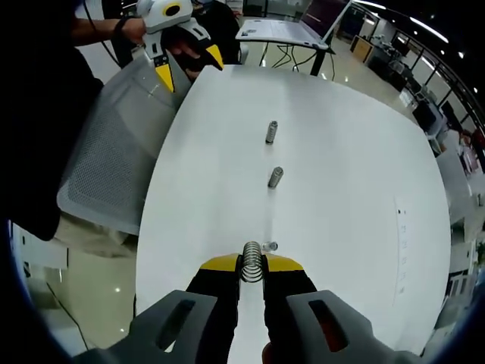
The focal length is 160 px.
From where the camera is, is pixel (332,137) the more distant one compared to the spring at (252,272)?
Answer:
Yes
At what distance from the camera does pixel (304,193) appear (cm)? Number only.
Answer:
28.0
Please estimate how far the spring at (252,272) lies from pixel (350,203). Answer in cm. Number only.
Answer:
26.6
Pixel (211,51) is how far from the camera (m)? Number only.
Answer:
0.182
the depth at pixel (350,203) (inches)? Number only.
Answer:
10.9
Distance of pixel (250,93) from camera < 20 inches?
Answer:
Yes
